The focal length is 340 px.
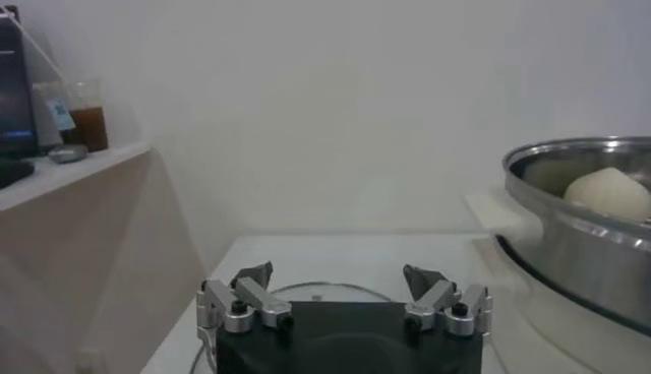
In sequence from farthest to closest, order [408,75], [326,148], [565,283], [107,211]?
[107,211] → [326,148] → [408,75] → [565,283]

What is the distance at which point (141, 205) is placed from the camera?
2.390 feet

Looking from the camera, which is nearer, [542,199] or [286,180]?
[542,199]

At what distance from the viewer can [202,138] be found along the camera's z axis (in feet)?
2.176

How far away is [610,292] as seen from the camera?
226mm

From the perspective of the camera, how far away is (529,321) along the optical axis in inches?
11.71

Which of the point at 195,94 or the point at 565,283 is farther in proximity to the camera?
the point at 195,94

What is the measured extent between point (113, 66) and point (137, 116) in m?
0.101

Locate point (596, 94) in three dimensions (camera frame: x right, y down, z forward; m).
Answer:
(0.440, -0.154, 0.541)

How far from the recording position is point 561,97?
55.2 centimetres

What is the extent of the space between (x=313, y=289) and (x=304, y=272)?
0.192ft

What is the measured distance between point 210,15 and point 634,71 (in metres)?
0.705

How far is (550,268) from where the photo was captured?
0.866 ft

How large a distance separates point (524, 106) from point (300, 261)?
18.48 inches

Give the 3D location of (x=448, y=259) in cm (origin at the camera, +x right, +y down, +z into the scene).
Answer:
(20.4, 12.0, 56.4)

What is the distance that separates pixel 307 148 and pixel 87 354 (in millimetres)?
844

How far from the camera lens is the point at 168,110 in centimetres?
65.5

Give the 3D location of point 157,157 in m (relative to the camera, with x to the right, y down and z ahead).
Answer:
(-0.352, -0.065, 0.689)

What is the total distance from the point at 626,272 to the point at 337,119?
0.474 m

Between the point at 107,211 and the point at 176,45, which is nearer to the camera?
the point at 176,45

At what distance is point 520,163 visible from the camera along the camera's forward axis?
14.66 inches

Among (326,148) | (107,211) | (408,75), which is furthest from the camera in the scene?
(107,211)

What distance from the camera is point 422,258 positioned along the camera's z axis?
57.3 centimetres
